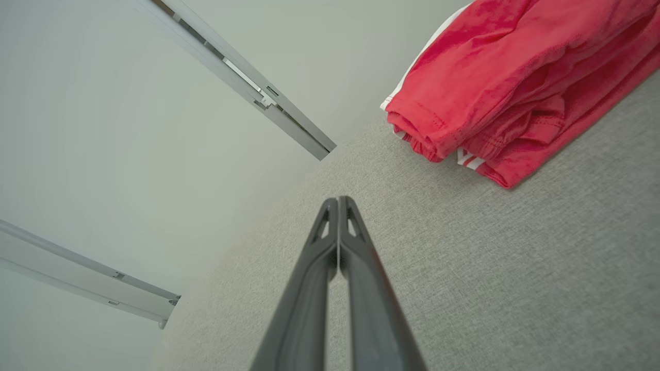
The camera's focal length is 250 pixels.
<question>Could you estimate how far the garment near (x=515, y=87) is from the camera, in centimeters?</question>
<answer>15.3 cm.</answer>
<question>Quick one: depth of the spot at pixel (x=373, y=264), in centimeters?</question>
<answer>7.1 cm.</answer>
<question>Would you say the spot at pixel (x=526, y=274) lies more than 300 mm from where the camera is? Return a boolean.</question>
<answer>False</answer>
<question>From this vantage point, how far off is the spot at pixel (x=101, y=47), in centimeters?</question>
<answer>59.1 cm.</answer>
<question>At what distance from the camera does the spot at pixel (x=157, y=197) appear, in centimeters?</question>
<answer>85.5 cm.</answer>
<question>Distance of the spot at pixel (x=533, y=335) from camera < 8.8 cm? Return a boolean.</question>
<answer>False</answer>
